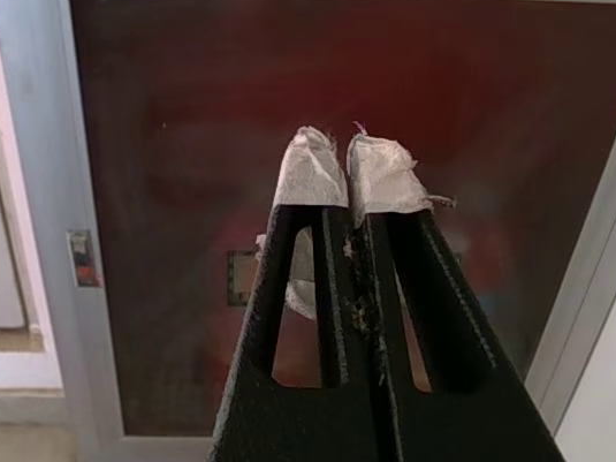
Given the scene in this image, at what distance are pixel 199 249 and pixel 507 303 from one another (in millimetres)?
383

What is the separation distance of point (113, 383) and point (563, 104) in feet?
2.156

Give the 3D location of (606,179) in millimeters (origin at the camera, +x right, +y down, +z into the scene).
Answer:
(317, -56, 797)

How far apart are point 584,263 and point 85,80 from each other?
1.954 feet

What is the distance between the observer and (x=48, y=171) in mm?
758

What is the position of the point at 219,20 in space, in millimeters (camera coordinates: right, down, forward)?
(-82, -192, 664)

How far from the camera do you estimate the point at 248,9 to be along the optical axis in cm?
65.8

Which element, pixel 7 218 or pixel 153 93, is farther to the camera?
pixel 7 218

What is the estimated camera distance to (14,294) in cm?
118.2

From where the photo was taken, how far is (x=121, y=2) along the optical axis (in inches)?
25.50

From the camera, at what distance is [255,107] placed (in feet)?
2.381

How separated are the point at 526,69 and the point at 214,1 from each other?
0.303 m

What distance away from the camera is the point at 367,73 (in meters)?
0.706

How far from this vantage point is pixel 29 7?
2.119 feet

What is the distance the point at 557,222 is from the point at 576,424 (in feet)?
1.159

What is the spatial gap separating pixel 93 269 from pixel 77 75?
0.252 meters

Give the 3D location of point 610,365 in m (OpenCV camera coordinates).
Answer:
(0.377, 0.168, 0.944)

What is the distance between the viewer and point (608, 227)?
2.756ft

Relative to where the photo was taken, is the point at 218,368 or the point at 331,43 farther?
the point at 218,368

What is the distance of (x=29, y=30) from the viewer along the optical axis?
65.9 centimetres
